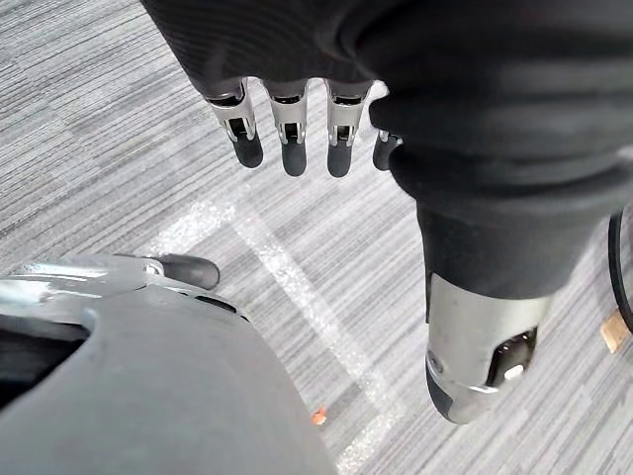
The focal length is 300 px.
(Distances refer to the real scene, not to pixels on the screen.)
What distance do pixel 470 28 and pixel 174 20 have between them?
67 mm

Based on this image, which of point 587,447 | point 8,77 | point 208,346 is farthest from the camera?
point 587,447

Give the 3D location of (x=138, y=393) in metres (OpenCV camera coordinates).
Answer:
(-0.084, 0.066, 0.135)

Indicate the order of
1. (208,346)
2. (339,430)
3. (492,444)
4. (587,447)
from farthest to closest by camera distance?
1. (587,447)
2. (492,444)
3. (339,430)
4. (208,346)

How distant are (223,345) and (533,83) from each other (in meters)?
0.216

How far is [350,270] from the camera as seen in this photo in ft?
2.055

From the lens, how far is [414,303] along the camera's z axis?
673 mm

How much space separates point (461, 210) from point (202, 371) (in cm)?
16.1

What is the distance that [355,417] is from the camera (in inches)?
24.83

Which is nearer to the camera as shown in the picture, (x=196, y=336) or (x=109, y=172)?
(x=196, y=336)

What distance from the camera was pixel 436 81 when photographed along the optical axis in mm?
53

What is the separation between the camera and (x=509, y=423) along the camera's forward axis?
0.760 m

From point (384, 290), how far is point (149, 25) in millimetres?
661

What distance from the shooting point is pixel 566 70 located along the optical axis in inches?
1.73

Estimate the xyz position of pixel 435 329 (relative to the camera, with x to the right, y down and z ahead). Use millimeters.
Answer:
(32, 24, 87)

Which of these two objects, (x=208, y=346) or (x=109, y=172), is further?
(x=109, y=172)

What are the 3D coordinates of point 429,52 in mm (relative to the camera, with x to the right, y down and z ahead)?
(18, -33, 51)

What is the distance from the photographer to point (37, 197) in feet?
1.527

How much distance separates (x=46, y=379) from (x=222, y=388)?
8.8 centimetres

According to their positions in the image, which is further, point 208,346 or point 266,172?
point 266,172

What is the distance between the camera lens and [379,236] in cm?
64.7

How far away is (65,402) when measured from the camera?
12.5 cm

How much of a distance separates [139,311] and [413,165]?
0.235 meters
